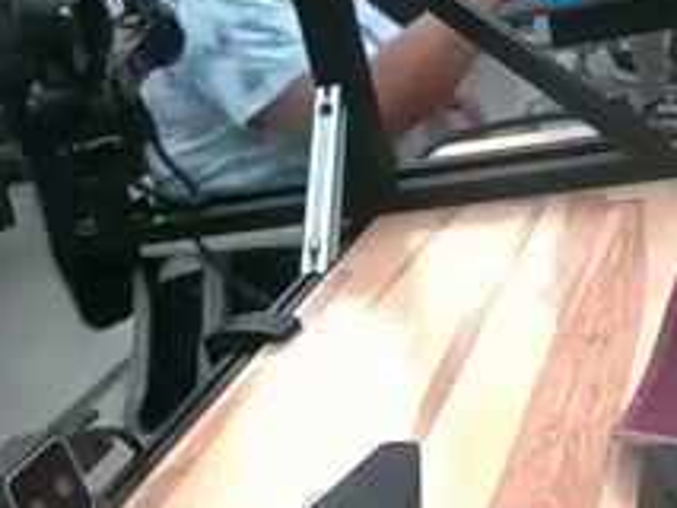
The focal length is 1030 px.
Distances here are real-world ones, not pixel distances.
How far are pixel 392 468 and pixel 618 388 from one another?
402 millimetres

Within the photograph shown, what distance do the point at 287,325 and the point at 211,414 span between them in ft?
0.324

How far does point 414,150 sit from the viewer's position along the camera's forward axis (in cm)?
93.0

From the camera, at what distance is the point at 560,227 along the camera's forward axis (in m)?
0.691

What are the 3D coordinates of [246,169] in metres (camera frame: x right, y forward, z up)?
(-0.081, 0.949, 0.075)

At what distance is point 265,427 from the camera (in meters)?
0.537

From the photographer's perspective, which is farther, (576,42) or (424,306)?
(576,42)

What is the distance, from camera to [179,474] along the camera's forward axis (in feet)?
1.687

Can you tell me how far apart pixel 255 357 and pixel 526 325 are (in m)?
0.165

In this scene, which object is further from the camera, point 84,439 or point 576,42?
point 576,42

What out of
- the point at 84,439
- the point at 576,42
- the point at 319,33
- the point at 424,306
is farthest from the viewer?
the point at 576,42

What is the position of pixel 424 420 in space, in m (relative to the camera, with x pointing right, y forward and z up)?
(0.043, 0.500, -0.082)

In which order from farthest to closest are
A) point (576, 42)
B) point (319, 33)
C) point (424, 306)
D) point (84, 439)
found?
1. point (576, 42)
2. point (319, 33)
3. point (424, 306)
4. point (84, 439)

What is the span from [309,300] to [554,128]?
0.961ft

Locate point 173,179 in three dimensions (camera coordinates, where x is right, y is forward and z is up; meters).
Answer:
(-0.144, 0.940, 0.065)

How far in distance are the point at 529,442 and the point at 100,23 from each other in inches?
22.48

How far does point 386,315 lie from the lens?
0.630 m

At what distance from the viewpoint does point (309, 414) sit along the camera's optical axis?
53.6 cm

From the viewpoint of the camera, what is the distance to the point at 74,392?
2.906 m

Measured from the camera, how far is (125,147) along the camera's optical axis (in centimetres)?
89.6

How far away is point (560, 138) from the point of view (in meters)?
0.823

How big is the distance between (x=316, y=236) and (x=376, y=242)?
0.046 m
